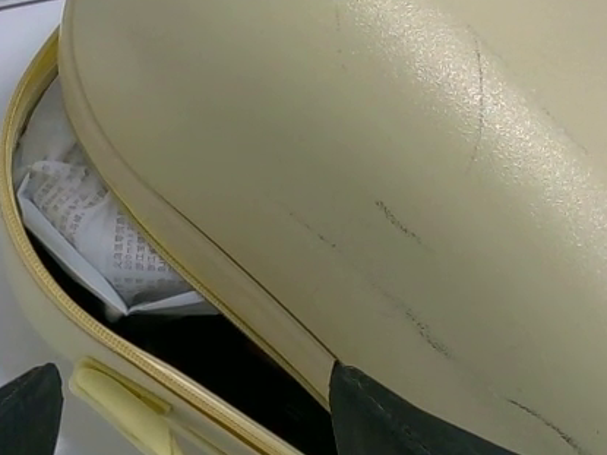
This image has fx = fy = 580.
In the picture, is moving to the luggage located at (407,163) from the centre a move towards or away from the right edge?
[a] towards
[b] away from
[a] towards

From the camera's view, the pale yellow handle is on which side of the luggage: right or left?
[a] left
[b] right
[a] left

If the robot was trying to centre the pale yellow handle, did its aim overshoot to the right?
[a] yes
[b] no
[a] yes

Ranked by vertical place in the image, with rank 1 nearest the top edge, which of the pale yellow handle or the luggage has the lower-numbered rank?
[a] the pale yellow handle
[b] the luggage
[b] the luggage

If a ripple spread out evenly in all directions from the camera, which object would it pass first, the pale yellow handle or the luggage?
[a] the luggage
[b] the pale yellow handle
[a] the luggage

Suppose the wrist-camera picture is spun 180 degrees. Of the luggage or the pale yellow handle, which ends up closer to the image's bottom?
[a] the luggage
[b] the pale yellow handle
[a] the luggage

